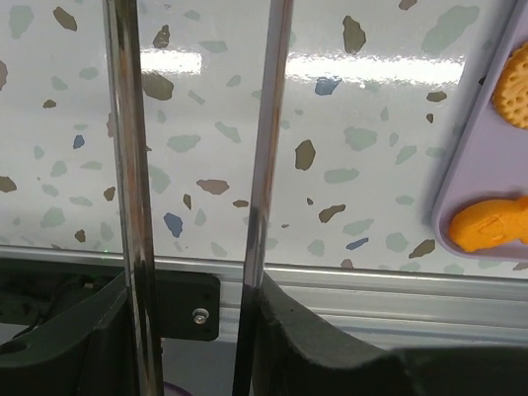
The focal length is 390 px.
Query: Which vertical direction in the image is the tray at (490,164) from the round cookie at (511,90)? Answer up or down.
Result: down
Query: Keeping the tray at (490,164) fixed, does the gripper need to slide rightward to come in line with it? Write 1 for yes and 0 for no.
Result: 1
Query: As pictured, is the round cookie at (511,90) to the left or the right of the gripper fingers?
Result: right
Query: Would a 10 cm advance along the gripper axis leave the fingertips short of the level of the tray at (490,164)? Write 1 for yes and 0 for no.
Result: 0
